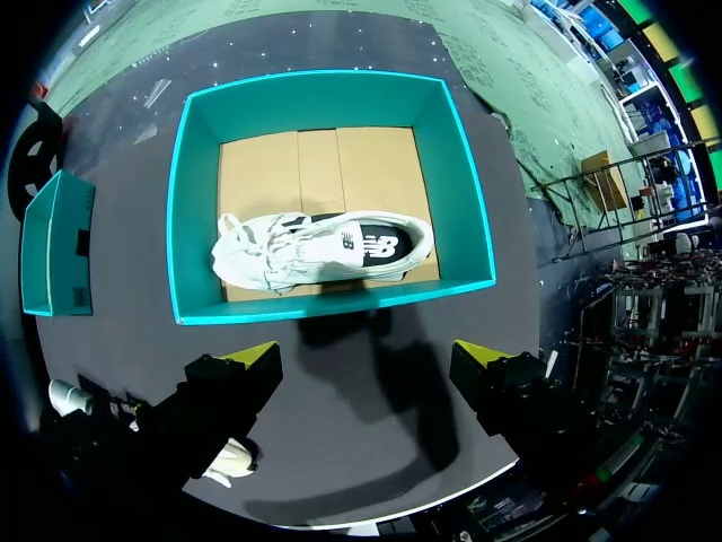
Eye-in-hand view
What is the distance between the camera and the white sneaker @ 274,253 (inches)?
10.3 inches
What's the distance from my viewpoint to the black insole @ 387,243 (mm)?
324 millimeters
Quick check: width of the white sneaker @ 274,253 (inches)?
2.9 inches
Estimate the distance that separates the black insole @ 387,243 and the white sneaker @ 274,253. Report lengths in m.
0.149 meters
